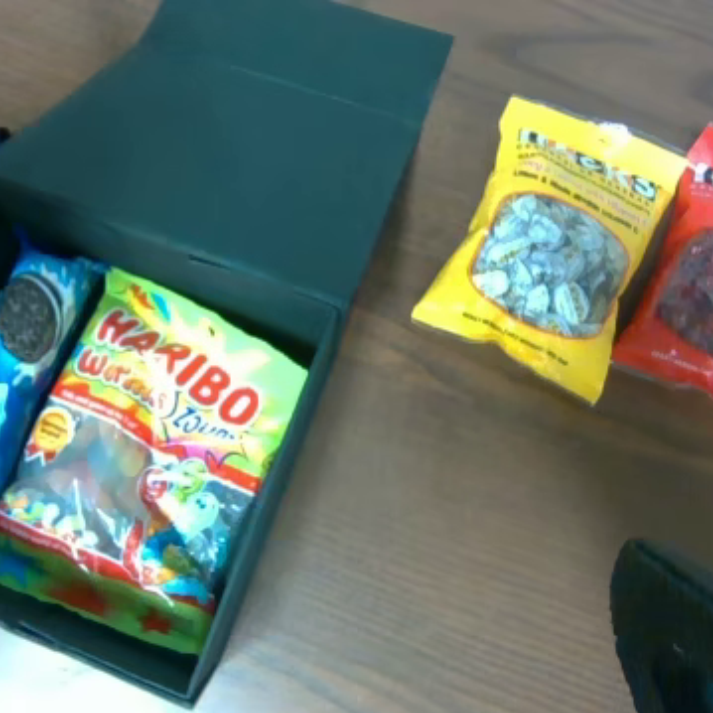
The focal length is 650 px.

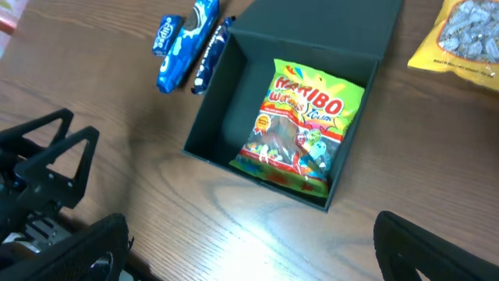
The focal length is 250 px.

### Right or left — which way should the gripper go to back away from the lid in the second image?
left

